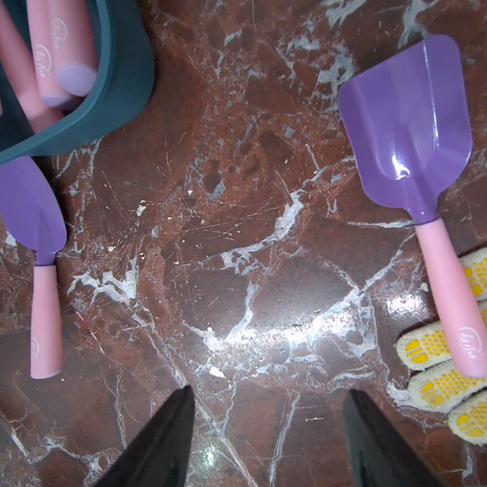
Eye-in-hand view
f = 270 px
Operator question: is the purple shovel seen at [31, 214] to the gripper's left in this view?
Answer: yes
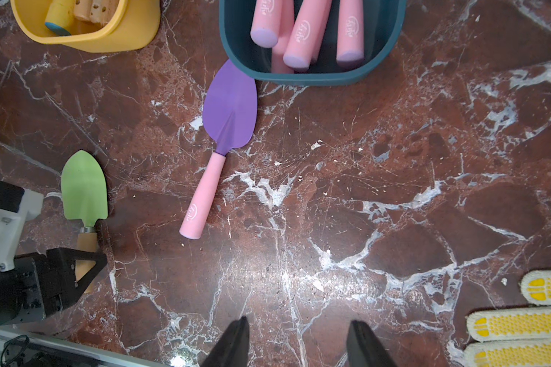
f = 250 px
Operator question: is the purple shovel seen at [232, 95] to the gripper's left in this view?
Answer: yes
